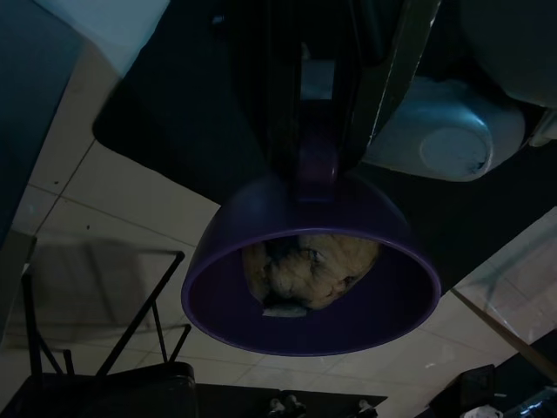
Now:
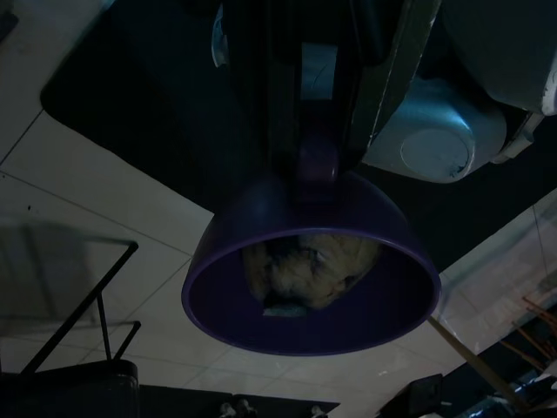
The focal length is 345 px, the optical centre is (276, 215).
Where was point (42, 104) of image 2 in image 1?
[94, 135]
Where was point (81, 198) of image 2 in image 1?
[132, 215]
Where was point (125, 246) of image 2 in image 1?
[173, 256]
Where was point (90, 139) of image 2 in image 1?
[137, 161]
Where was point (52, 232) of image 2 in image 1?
[108, 247]
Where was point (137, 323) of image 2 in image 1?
[188, 326]
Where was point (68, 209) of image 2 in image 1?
[121, 226]
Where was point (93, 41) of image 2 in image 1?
[135, 73]
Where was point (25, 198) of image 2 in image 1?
[84, 219]
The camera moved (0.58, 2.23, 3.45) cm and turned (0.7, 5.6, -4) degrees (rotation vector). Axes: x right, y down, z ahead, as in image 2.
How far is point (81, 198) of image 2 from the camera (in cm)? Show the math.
In image 1: (132, 215)
Lens distortion: small
Corrected for the turn = (132, 215) rotated by (-0.7, -5.6, 4) degrees = (91, 208)
Shift in x = 91 - 81 = 10 px
Pixels from centre = 91 - 276 = -185 px
Depth = (focal length × move right - pixels from centre × move ahead) / shift = (345 × 0.58 - (-185) × 3.45) / 10 = (200.1 - (-638.25)) / 10 = 838.35 / 10 = 83.8 cm
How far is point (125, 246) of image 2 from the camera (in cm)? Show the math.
In image 1: (173, 256)
Lens distortion: small
Corrected for the turn = (173, 256) rotated by (-0.7, -5.6, 4) degrees = (132, 253)
Shift in x = 132 - 125 = 7 px, too small to triangulate
Estimated depth ≈ 95.4 cm
